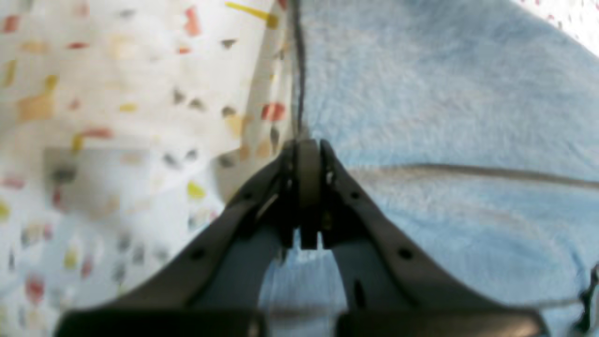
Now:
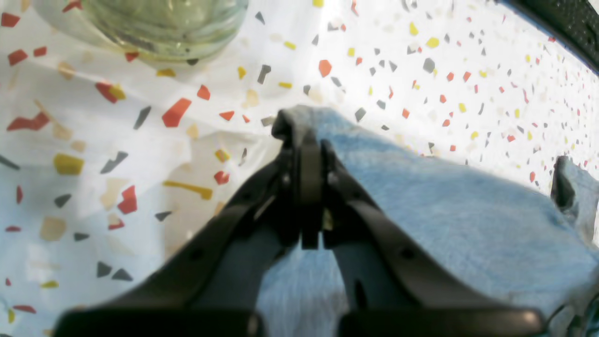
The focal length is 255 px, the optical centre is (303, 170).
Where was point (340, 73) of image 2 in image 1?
out of view
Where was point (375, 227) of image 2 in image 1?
on the gripper
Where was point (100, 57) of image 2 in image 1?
out of view
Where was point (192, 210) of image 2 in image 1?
[258, 26]
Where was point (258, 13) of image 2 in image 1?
out of view
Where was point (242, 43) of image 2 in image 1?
out of view
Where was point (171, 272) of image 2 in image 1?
on the gripper
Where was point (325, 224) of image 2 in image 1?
on the gripper
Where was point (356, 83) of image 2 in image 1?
out of view
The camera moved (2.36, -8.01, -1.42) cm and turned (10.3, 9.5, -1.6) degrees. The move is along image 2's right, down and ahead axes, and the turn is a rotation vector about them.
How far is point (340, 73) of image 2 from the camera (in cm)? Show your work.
Same point in image 1: out of view, so can't triangulate
Estimated depth ≈ 20.4 cm
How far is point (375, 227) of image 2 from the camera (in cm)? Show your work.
Same point in image 1: it moves with the camera, so can't triangulate
Estimated depth ≈ 7.2 cm
